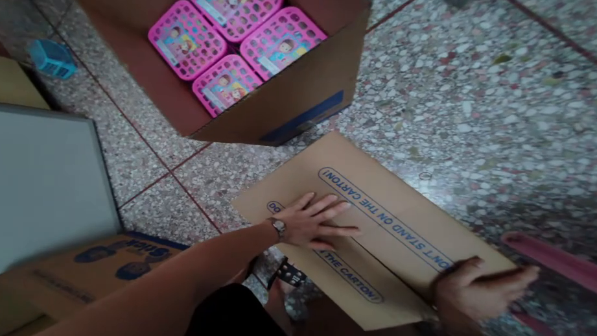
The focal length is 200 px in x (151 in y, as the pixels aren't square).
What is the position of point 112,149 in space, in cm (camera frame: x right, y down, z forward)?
(-92.7, -12.2, 88.8)

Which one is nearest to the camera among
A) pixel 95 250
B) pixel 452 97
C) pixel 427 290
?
pixel 427 290

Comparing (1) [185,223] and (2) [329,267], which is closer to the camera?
(2) [329,267]

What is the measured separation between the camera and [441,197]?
2.135ft

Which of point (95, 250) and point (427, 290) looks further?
point (95, 250)

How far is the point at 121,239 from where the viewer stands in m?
0.845

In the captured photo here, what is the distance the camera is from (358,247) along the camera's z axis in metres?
0.387

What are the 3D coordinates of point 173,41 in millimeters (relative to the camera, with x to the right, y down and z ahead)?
(-276, -370, 413)

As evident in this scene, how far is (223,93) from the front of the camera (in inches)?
16.11

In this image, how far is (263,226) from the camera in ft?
1.131

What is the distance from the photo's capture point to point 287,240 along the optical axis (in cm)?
39.3

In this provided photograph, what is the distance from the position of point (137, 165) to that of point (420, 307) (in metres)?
1.142

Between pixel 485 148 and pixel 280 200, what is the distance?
1.904 ft

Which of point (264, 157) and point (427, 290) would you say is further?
point (264, 157)

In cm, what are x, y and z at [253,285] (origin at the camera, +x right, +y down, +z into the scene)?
(-19.1, 64.8, 82.4)

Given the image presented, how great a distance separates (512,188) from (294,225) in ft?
2.010

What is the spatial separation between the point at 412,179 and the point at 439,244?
1.060ft

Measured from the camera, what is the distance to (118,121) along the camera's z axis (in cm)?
85.4

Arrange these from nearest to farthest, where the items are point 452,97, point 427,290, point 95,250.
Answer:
point 427,290, point 452,97, point 95,250

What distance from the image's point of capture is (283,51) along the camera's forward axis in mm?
375

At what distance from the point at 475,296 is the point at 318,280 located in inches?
9.34

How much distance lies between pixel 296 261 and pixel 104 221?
103.4 cm

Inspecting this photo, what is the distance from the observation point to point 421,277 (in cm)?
37.6
